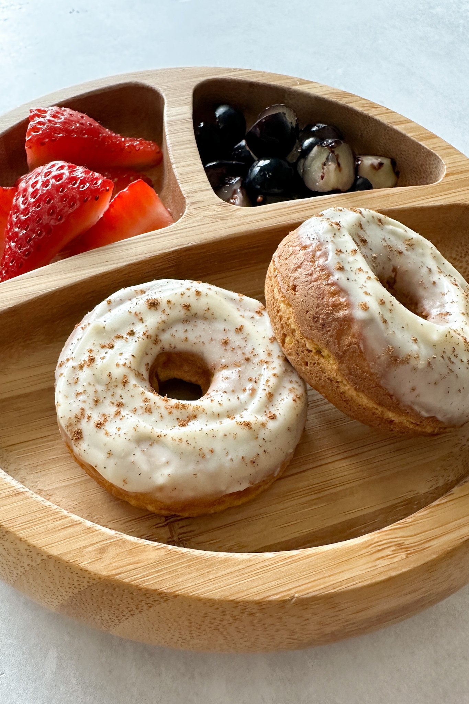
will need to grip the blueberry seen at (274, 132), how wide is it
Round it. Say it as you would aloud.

Two centimetres.

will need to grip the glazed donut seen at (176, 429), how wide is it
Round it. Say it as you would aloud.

Six centimetres.

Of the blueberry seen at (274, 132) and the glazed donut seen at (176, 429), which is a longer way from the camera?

The blueberry.

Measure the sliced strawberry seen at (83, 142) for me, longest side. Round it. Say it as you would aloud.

Four centimetres.

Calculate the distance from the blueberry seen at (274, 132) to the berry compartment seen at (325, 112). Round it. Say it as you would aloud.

Three centimetres.

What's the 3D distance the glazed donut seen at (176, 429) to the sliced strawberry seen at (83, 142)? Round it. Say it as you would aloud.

Eleven centimetres.

